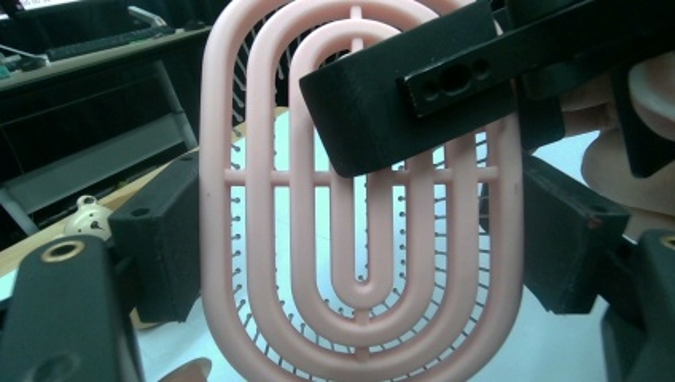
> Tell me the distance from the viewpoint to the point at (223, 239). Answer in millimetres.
82 mm.
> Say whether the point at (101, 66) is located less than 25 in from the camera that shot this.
No
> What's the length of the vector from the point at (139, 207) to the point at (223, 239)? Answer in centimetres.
I'd say 2.0 cm.
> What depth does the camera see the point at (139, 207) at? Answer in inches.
Its depth is about 2.8 in.
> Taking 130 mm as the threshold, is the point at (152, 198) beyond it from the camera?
No
